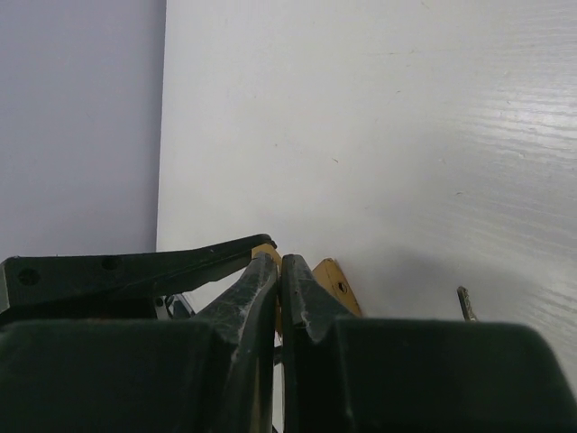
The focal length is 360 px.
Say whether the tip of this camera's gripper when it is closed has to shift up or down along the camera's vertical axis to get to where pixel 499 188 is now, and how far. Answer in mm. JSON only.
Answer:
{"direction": "up", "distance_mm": 32}

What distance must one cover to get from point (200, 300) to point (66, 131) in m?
0.396

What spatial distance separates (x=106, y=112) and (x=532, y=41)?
2.225 ft

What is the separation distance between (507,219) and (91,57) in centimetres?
69.4

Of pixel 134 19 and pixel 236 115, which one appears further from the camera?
pixel 134 19

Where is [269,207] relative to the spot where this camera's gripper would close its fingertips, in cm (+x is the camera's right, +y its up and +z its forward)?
(-1.6, 2.5, 22.8)

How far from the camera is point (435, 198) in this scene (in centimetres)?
21.8

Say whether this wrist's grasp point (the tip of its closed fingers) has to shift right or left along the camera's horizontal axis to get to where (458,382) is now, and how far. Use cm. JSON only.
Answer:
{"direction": "right", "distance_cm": 1.7}

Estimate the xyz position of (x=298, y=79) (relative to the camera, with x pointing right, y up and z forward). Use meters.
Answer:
(0.012, 0.123, 0.324)

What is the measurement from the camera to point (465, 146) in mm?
202

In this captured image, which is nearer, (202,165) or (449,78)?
(449,78)

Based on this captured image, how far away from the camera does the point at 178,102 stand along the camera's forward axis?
592 mm

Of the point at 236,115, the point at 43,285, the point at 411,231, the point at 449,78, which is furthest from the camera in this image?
the point at 236,115

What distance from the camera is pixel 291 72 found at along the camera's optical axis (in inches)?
13.11

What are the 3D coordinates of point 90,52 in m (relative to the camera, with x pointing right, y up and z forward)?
(-0.345, 0.284, 0.618)

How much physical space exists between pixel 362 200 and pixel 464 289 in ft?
0.312

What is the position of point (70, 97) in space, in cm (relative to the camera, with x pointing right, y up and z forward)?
(-38.3, 20.6, 62.3)

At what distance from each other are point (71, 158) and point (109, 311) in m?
0.600

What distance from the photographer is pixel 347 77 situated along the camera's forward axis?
0.275 meters

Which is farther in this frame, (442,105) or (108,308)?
(442,105)

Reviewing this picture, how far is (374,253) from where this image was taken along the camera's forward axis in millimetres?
261

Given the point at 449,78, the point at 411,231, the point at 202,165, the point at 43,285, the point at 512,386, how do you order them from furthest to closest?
the point at 202,165
the point at 411,231
the point at 449,78
the point at 43,285
the point at 512,386

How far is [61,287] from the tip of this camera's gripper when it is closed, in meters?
0.098

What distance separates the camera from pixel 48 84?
1.965 ft

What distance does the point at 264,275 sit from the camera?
10.9cm

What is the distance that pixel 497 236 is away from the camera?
7.48 inches

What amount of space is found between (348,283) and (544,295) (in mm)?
136
